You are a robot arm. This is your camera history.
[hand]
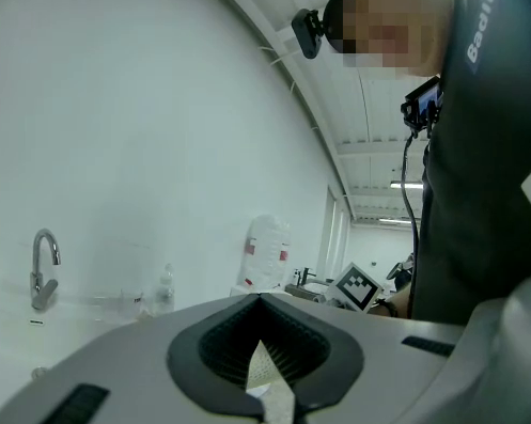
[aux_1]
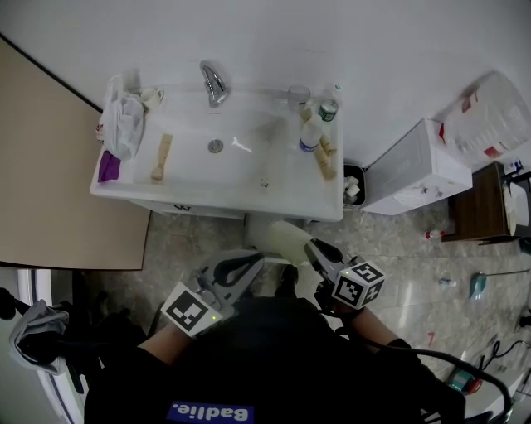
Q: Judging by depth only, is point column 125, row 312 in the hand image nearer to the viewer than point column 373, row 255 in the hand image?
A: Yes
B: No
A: A
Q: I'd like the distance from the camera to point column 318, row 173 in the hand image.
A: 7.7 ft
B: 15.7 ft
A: A
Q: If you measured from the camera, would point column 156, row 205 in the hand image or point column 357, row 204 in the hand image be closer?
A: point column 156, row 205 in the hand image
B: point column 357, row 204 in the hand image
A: A
